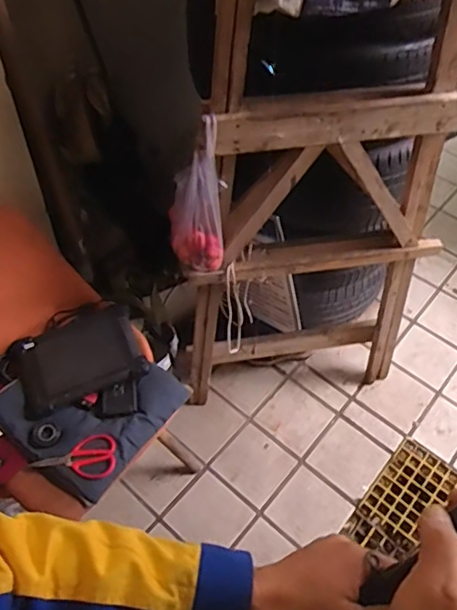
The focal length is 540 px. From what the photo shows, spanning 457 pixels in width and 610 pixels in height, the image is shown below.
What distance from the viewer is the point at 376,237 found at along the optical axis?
4.926 ft

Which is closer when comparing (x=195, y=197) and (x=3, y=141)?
(x=195, y=197)

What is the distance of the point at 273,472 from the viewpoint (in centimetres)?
173.2

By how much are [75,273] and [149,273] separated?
0.271 meters

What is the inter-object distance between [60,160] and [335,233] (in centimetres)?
81.7

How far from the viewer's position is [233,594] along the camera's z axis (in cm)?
46.3

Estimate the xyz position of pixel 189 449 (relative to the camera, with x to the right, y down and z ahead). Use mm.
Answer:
(-122, 454, 1708)

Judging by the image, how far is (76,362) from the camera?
137.2 centimetres

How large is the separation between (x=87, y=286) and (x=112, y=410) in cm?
49.7

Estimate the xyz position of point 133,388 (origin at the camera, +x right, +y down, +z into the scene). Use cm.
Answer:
(-23.9, 21.0, 136.0)

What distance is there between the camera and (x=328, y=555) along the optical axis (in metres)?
0.466

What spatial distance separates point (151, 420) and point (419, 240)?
83.9 centimetres

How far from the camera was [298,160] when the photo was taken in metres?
1.212

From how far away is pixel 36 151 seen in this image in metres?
1.449

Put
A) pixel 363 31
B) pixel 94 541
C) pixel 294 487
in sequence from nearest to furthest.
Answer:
pixel 94 541 → pixel 363 31 → pixel 294 487

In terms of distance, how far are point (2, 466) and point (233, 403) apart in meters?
0.810

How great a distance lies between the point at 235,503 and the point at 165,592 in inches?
49.29

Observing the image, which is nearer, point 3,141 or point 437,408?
point 3,141

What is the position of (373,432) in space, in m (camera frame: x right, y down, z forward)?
(0.478, 0.421, 1.816)

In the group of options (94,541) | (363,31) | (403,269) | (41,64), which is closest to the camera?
(94,541)

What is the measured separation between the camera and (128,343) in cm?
137.1

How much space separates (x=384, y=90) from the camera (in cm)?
121.1

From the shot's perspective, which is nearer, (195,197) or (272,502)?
(195,197)
